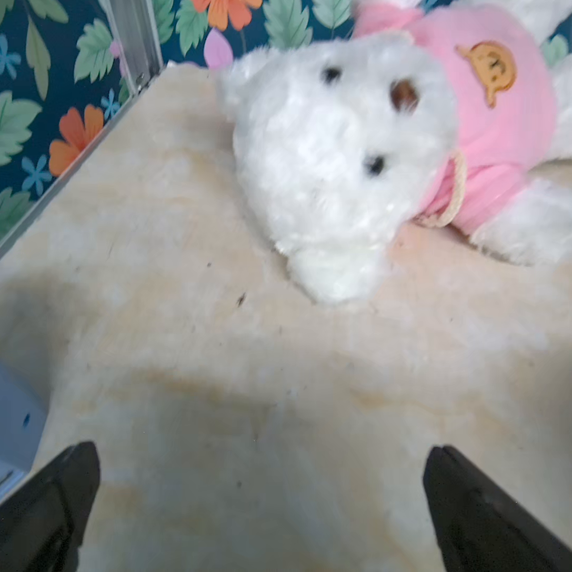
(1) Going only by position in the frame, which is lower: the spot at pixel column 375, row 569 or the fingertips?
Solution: the spot at pixel column 375, row 569
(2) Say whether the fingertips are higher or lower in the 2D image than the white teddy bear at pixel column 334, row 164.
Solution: lower
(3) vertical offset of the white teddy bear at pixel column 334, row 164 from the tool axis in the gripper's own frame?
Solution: up: 5.0 cm
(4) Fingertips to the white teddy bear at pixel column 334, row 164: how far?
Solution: 12.7 cm
